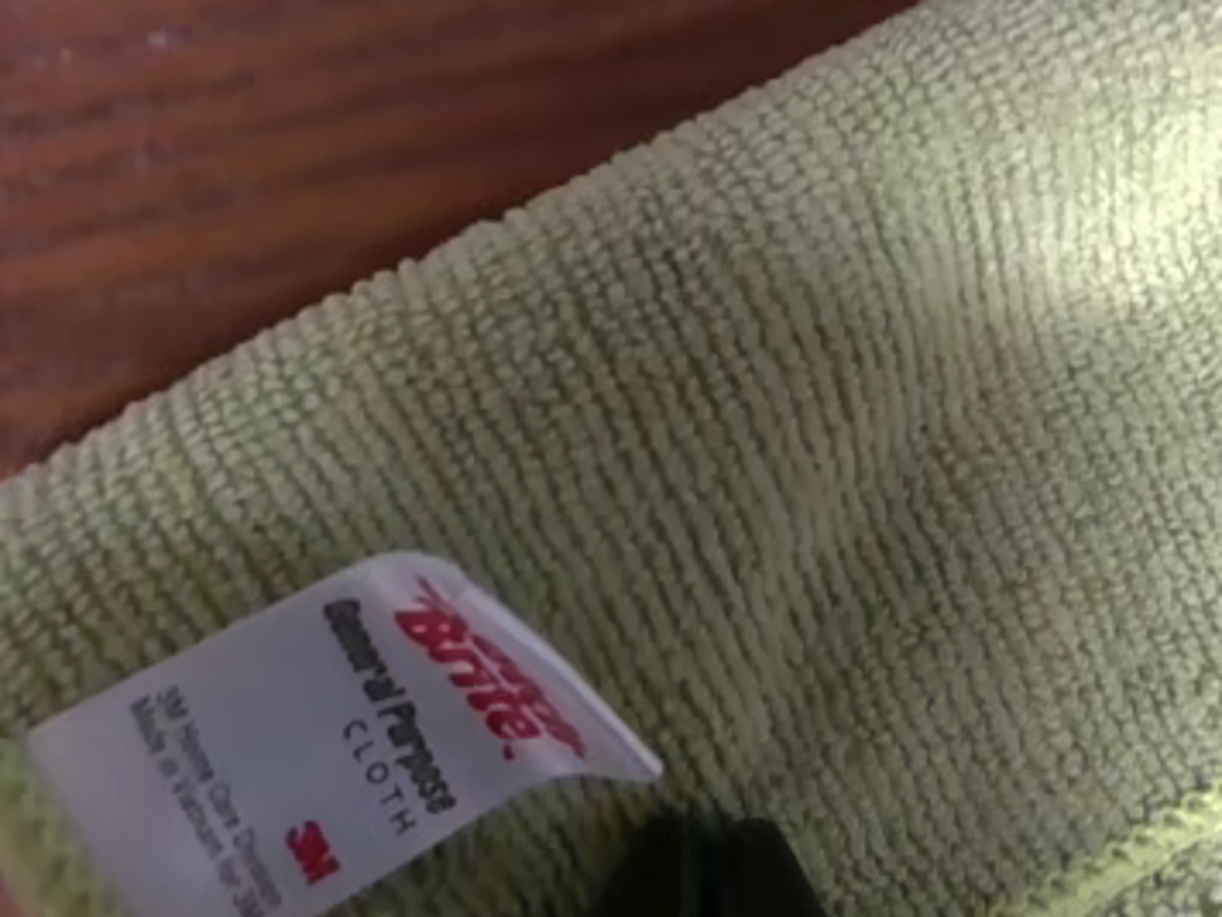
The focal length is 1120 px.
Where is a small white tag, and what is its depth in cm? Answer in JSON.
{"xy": [293, 753], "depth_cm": 8.7}
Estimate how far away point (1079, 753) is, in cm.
9.7
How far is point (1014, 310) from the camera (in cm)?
9.8
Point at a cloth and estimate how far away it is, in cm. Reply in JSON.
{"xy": [1100, 441], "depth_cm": 9.9}
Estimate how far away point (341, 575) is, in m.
0.090
